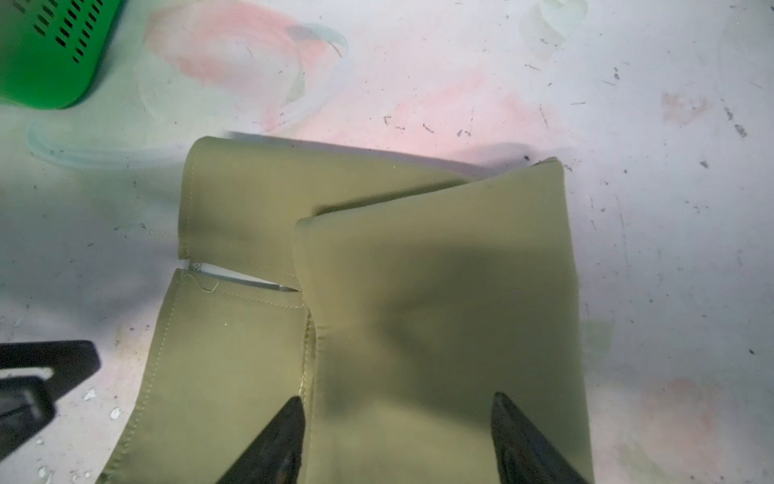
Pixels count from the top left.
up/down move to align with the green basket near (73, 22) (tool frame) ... Up: 139 mm
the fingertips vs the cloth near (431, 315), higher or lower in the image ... Lower
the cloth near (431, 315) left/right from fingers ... Right: 21 mm
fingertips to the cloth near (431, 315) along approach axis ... 53 mm
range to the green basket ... 205 mm
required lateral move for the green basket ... Left
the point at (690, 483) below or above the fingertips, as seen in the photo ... Below
